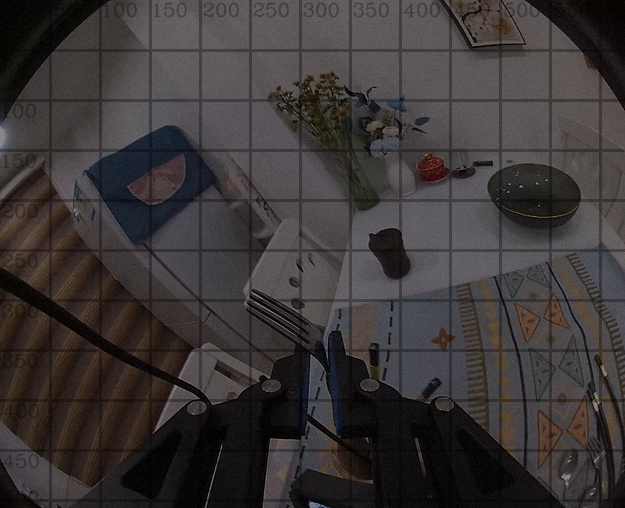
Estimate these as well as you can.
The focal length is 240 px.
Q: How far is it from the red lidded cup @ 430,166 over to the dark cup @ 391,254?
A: 44.1 cm
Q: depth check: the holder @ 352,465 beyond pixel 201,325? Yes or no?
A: No
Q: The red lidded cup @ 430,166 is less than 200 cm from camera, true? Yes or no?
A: Yes
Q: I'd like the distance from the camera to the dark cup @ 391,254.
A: 47.9 cm
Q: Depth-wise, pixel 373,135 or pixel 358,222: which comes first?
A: Pixel 373,135
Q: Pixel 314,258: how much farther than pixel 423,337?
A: 36.8 cm
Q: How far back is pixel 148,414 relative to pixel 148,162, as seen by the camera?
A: 25.6 cm
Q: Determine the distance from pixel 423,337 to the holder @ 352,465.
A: 25.7 cm
